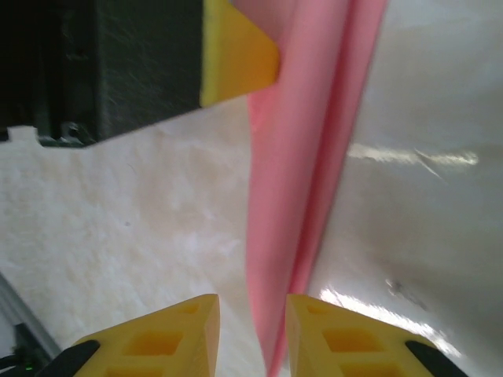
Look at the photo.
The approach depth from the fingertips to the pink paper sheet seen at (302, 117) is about 0.042 meters.
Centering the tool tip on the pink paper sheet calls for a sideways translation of 0.018 meters to the right.
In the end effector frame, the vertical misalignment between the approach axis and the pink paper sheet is 0.048 meters up.
